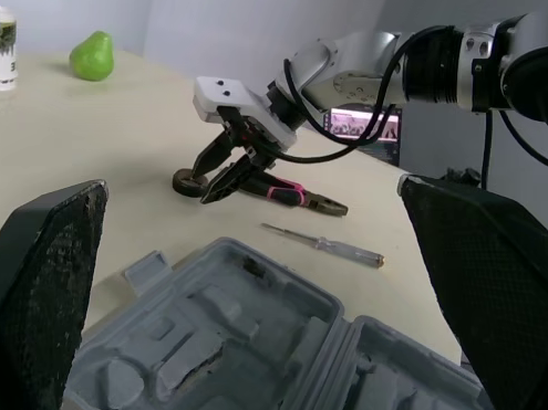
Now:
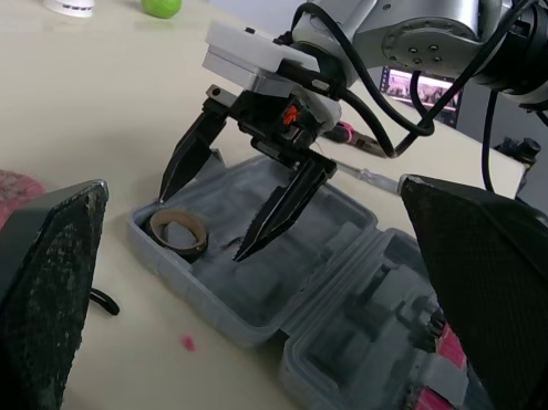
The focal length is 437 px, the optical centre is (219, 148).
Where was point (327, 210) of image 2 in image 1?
[288, 302]
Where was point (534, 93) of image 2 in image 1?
moved
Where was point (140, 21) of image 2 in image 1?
[70, 86]
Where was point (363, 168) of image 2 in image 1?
[320, 237]
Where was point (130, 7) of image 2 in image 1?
[58, 71]
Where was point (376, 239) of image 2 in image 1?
[347, 335]
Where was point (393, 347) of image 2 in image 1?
out of view
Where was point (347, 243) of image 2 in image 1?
[315, 349]
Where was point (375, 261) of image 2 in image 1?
[350, 365]
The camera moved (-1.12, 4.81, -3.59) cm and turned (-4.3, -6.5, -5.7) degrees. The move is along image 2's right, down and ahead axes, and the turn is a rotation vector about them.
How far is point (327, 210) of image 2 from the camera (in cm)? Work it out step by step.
Match in image 1: (288, 302)
Lens distortion: small
Without the rotation = (288, 302) rotated by (4.3, 6.5, 5.7) degrees = (323, 278)
Disparity in y = 278 - 210 = 68 px
Pixels from centre = 278 - 148 = 130 px
Depth = (focal length * move down - pixels from centre * move ahead) / disparity = (437 * 4.81 - 130 * (-3.59)) / 68 = (2101.97 - (-466.7)) / 68 = 2568.67 / 68 = 37.8 cm
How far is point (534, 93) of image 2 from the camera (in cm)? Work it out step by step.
Match in image 1: it moved, so can't triangulate
Estimated depth ≈ 28.9 cm
